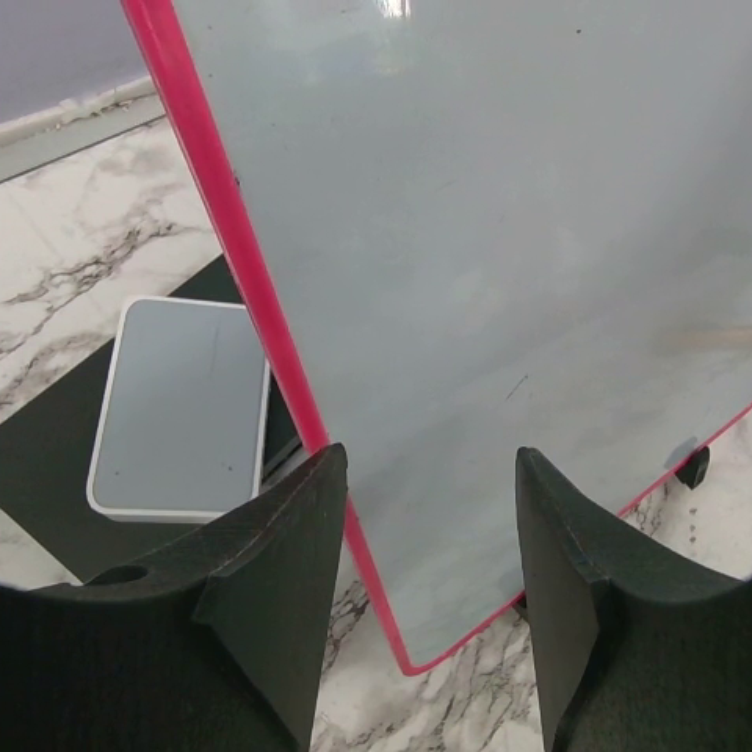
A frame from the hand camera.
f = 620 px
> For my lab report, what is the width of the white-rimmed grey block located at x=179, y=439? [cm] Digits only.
6.9
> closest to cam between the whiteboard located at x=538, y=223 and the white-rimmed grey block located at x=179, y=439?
whiteboard
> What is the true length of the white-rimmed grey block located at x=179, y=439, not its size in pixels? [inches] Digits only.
4.1
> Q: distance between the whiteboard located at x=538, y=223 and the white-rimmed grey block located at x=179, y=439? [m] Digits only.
0.194
